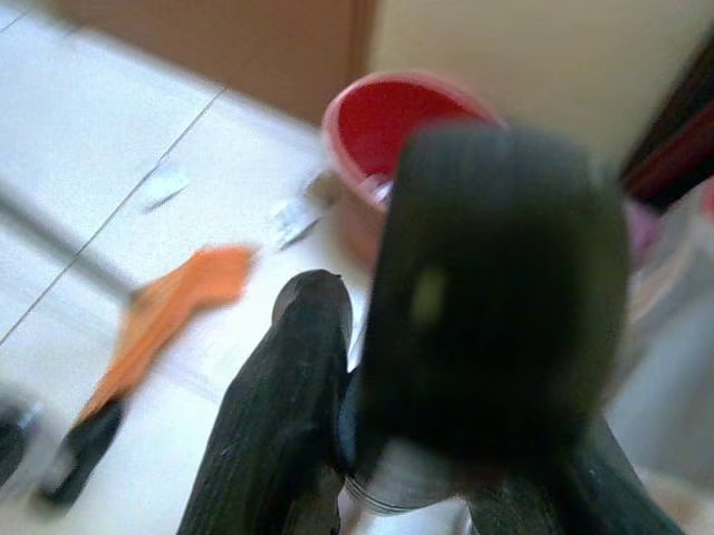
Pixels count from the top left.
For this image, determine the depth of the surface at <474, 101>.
It's roughly 29 in from the lens.

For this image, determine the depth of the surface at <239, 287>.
It's roughly 33 in from the lens.

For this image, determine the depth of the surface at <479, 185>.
It's roughly 3 in from the lens.

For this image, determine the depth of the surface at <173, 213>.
It's roughly 35 in from the lens.

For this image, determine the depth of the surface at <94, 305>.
It's roughly 31 in from the lens.

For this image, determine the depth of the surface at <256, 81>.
It's roughly 37 in from the lens.

